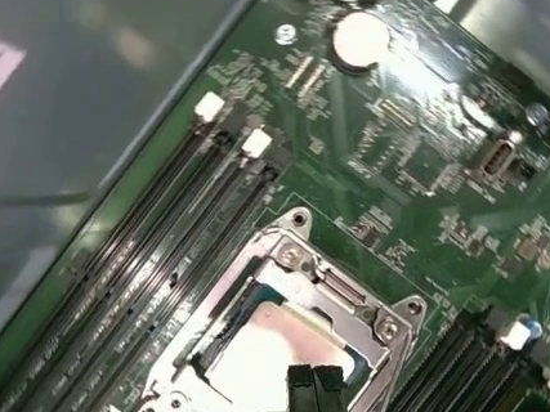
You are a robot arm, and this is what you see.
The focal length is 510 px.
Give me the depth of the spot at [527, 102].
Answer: 193 mm or so.
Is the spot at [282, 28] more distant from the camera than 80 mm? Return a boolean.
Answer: True
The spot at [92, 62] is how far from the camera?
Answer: 116 mm from the camera.
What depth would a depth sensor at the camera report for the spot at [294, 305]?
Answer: 189 mm or so.
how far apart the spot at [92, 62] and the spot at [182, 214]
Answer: Around 84 mm, point to point.
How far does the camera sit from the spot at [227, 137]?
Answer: Estimated at 180 mm.
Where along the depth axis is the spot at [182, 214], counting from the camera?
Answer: About 191 mm from the camera.
